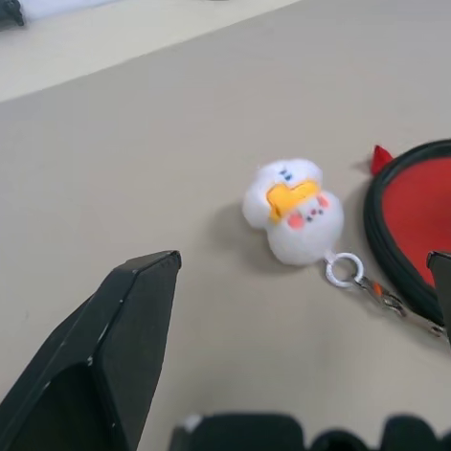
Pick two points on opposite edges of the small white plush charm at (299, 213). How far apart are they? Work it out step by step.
True size ≈ 6.4 cm
Edges: (261, 167), (330, 252)
Apparent size = sqrt((330 - 261)^2 + (252 - 167)^2) = 109 px
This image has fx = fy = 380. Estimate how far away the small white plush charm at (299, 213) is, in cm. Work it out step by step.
Distance = focal length * true size / apparent size = 380 * 6.4 / 109 = 22.3 cm
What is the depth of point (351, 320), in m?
0.20
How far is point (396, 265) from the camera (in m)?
0.20
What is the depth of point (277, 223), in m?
0.21
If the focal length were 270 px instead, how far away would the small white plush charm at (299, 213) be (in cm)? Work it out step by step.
Distance = focal length * true size / apparent size = 270 * 6.4 / 109 = 15.9 cm
